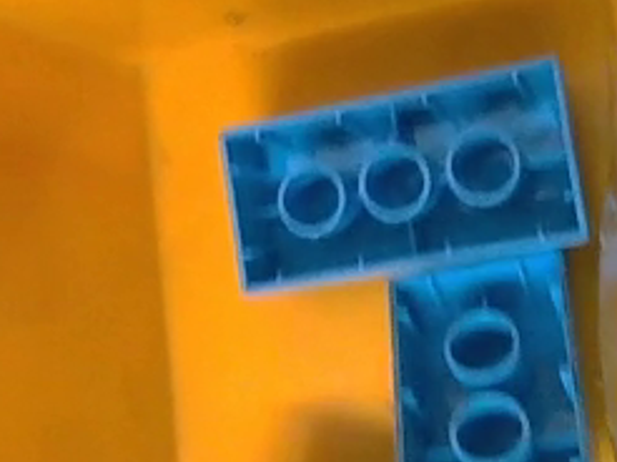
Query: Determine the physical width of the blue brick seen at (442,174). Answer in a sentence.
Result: The width of the blue brick seen at (442,174) is 0.031 m.
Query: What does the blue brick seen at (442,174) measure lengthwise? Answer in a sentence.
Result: The actual length of the blue brick seen at (442,174) is close to 0.062 m.
